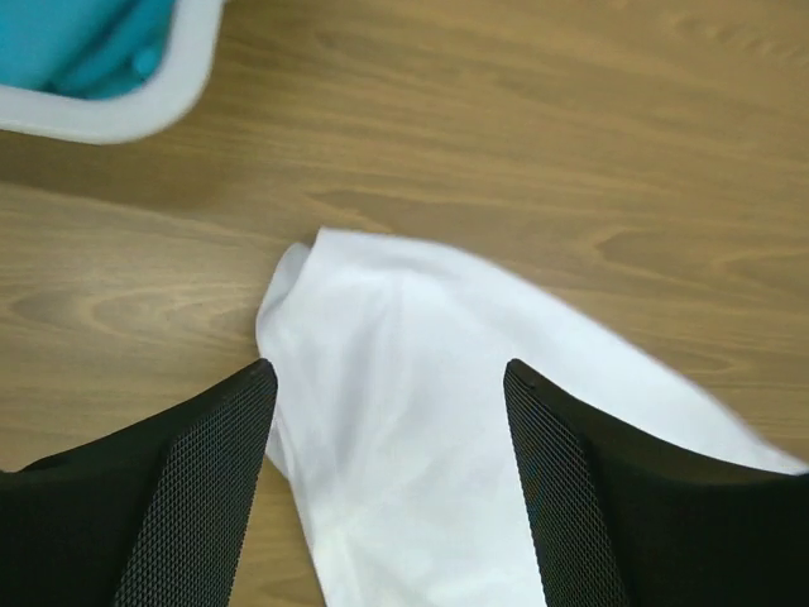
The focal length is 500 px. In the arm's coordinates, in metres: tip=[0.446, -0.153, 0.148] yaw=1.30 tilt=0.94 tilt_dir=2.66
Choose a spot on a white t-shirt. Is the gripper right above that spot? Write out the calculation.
White t-shirt: pixel (388, 334)
Spot straight below the gripper: (330, 351)
Gap right in the picture ≈ 0.034 m
Gap up in the picture ≈ 0.009 m
Picture right, in the arm's axes = (cos(yaw), sin(yaw)) = (cos(1.30), sin(1.30)) = (0.267, 0.964)
Picture up, in the arm's axes = (-sin(yaw), cos(yaw)) = (-0.964, 0.267)
Move = gap right · picture right + gap up · picture up = 0.034 · (0.267, 0.964) + 0.009 · (-0.964, 0.267) = (0.000, 0.035) m
Goal = tip + move = (0.446, -0.153) + (0.000, 0.035) = (0.446, -0.118) m
Distance to move = √(0.000² + 0.035²) = 0.035 m
Lined up (within 0.02 m)? 0.035 ≥ 0.02, so no
